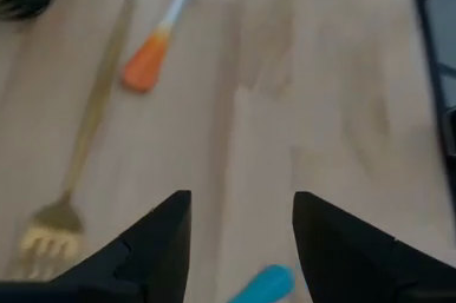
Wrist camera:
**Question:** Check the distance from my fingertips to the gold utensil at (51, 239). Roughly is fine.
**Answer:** 0.13m

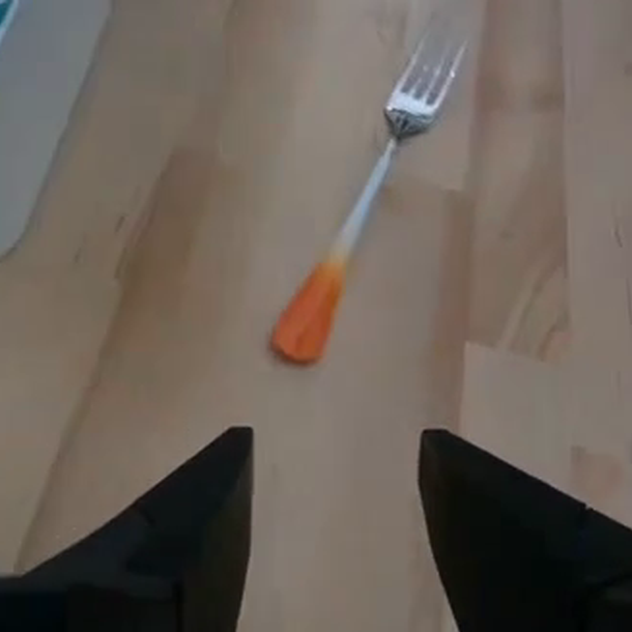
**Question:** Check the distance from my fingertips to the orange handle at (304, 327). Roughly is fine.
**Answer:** 0.14m

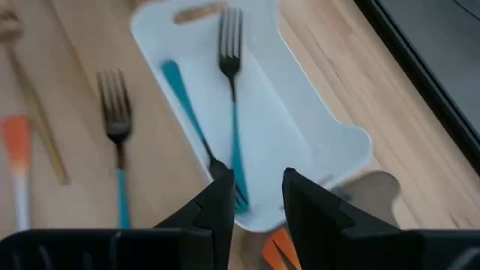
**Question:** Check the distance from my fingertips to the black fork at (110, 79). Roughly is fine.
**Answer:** 0.22m

